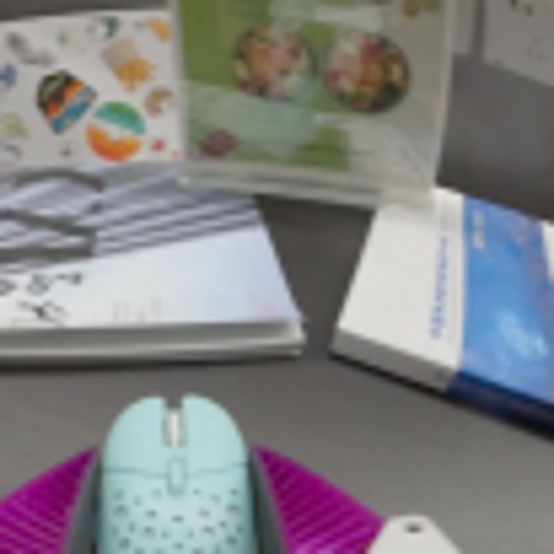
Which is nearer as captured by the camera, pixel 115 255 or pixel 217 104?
pixel 115 255

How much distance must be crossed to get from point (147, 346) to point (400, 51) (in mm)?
269

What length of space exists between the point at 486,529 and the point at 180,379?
0.18m

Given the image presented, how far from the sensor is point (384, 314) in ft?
0.88

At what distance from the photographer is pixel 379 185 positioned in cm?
37.5

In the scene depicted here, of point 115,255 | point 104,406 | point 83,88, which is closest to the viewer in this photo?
point 104,406

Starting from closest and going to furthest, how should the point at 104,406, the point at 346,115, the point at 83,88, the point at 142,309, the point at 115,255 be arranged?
the point at 104,406
the point at 142,309
the point at 115,255
the point at 346,115
the point at 83,88

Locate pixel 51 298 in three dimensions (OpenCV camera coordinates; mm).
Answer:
(-129, 13, 249)

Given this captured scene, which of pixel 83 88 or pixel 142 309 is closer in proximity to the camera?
pixel 142 309

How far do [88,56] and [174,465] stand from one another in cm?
37.0

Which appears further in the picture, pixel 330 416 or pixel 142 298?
pixel 142 298

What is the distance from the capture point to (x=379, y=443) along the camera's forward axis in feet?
0.73

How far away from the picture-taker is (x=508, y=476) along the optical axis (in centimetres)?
21.3

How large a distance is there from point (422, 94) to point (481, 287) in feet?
0.48

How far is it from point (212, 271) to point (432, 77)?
0.22 metres

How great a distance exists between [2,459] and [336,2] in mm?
350

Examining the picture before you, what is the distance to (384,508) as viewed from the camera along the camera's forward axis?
19.5cm

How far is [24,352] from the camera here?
22.3 cm

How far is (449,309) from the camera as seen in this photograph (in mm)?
278

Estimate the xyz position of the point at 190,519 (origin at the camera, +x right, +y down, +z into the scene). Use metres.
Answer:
(-0.022, 0.072, 0.125)

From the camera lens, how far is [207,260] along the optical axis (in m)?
0.30

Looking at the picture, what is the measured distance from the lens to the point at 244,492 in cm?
14.0

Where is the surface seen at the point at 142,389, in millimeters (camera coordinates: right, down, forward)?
(-67, 58, 229)
